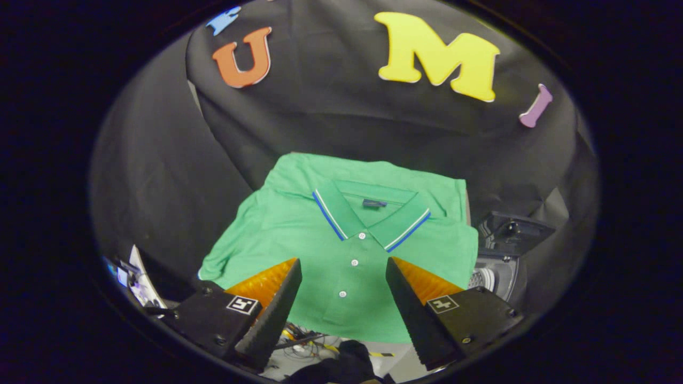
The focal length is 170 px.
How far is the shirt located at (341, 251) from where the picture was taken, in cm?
19.7

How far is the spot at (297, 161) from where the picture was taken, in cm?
32.2

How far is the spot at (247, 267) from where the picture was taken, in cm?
18.2

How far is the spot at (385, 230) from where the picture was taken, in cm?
20.7

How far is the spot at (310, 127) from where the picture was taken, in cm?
69.7

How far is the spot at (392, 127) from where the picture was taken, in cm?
60.2

